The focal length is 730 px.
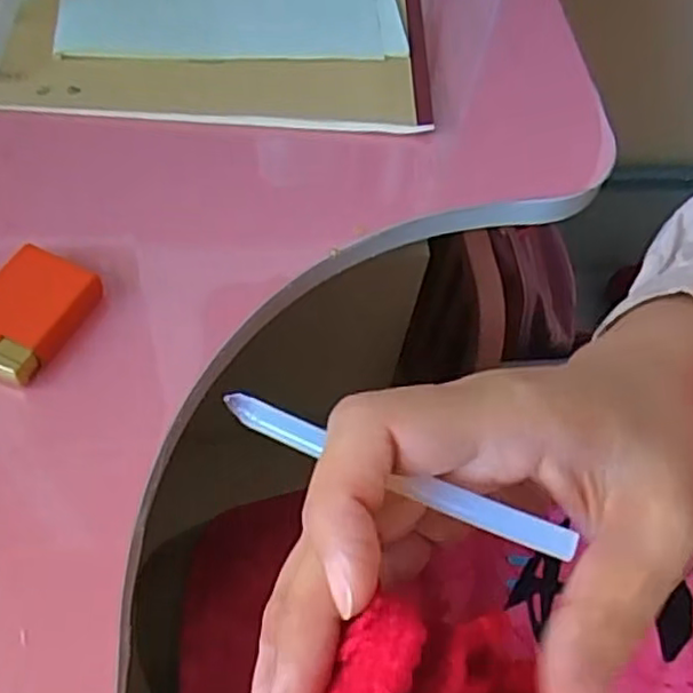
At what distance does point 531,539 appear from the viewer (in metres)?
0.168

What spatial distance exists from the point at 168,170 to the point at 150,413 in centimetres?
56.7

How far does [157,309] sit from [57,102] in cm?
43.8

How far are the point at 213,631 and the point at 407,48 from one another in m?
0.384

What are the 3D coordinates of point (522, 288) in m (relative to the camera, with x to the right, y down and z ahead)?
(0.204, -0.064, 0.872)

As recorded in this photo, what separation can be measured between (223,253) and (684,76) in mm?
673

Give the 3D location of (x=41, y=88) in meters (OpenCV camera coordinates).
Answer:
(-0.158, -0.132, 0.386)

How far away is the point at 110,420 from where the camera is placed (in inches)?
44.93

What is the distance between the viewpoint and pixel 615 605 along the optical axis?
16.4 cm

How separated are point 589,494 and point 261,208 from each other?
62.1cm

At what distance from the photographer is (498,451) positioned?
0.567 feet

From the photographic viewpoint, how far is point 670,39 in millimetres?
956

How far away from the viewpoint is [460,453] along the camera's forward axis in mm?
170

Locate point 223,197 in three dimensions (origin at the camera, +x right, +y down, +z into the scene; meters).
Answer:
(-0.122, -0.146, 0.737)

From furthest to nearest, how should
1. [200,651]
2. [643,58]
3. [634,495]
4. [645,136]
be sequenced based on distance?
[645,136], [643,58], [200,651], [634,495]

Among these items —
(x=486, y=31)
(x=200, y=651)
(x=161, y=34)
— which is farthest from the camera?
(x=486, y=31)

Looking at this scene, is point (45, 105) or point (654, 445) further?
point (45, 105)

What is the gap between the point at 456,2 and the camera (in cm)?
54.9

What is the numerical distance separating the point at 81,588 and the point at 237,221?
2.606ft

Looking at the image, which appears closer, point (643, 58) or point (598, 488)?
point (598, 488)

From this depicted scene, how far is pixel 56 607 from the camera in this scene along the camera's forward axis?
120.5 centimetres

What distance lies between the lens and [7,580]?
1147 millimetres

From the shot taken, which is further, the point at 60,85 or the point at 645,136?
the point at 645,136
